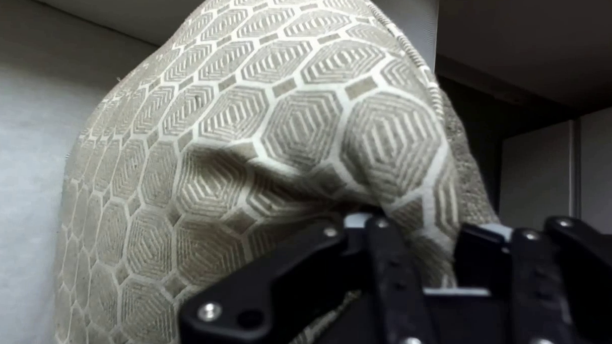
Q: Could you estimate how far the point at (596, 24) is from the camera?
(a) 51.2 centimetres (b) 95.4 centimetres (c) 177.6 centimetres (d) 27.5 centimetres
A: b
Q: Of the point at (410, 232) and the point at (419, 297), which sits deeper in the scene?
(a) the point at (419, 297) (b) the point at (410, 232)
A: b
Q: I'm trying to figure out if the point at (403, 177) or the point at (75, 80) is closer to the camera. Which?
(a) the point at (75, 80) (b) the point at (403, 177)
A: b
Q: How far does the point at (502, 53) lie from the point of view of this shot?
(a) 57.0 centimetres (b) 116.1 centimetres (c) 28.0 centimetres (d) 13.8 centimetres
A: b
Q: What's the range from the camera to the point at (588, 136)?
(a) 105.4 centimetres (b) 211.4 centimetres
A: a
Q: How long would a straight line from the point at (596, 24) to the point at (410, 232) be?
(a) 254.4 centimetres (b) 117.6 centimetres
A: b
